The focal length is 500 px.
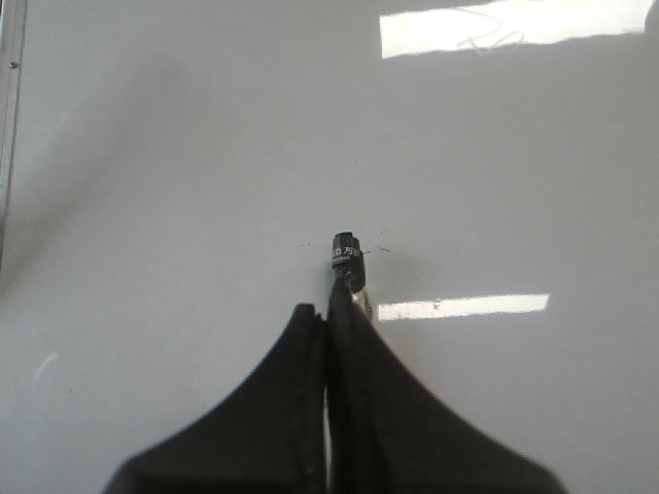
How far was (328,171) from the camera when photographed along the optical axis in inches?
15.38

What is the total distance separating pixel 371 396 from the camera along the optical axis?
0.08m

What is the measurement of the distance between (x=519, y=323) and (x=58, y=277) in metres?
0.34

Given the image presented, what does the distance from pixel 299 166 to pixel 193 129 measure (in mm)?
91

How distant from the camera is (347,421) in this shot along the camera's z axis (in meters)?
0.08

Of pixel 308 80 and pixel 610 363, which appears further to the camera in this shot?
pixel 308 80

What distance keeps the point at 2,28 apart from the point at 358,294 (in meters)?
0.38

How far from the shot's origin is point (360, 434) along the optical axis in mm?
73

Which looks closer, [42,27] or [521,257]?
[521,257]

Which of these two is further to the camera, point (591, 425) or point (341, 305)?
point (591, 425)

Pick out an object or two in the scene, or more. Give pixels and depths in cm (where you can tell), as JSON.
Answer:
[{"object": "strip", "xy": [11, 124], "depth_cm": 41.2}, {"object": "black marker", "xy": [348, 256]}]

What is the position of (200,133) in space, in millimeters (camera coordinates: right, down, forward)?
(-104, -72, 403)

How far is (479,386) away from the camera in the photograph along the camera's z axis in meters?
0.35

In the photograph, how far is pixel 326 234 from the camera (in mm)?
379

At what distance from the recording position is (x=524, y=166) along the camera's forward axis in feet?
1.26

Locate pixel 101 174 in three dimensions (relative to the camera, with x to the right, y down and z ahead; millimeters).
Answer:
(-179, -39, 398)

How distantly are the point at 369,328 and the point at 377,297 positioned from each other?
262mm

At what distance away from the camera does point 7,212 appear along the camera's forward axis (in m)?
0.39
